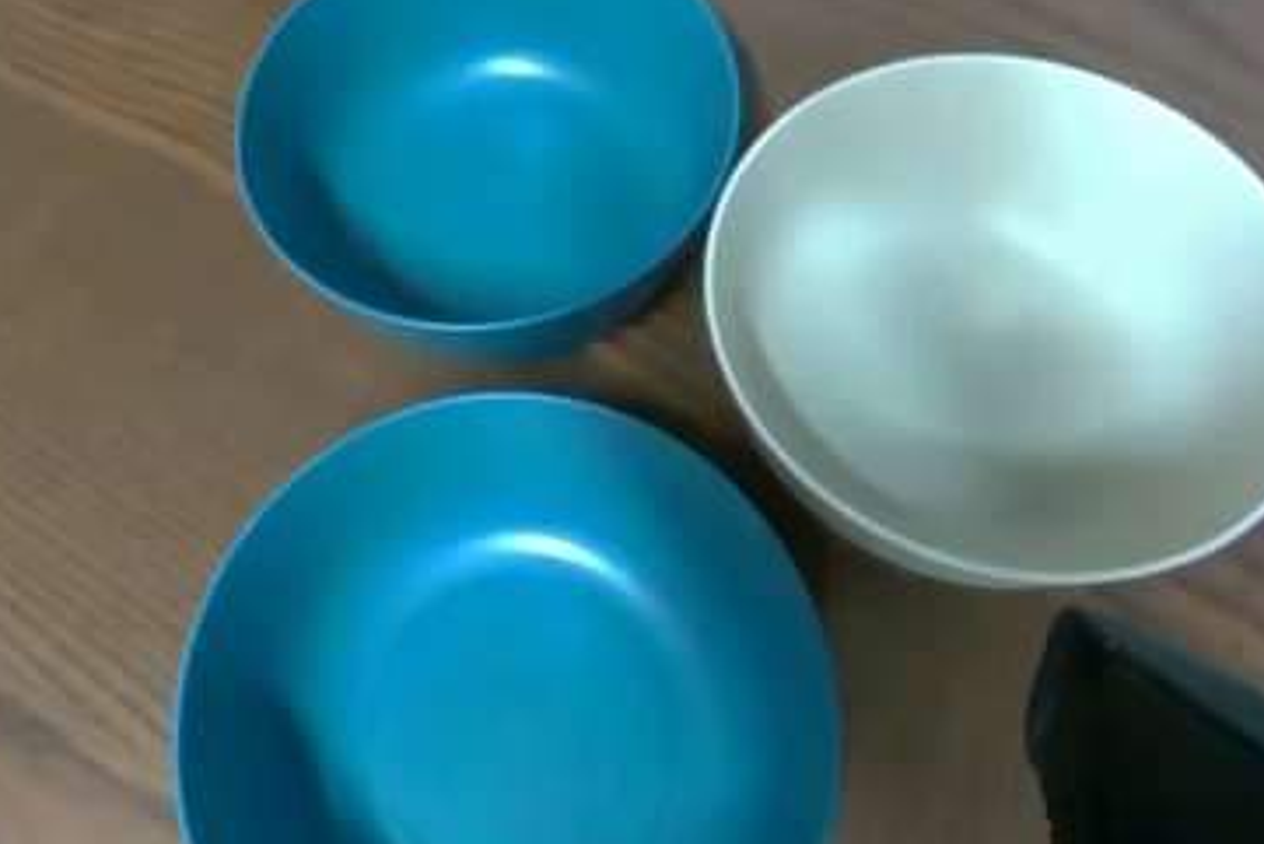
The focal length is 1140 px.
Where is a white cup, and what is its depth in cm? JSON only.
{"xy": [1024, 330], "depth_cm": 38.2}
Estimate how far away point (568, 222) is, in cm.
42.8
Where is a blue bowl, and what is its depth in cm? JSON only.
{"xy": [509, 712], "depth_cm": 33.9}
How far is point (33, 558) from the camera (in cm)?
38.7
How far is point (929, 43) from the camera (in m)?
0.45
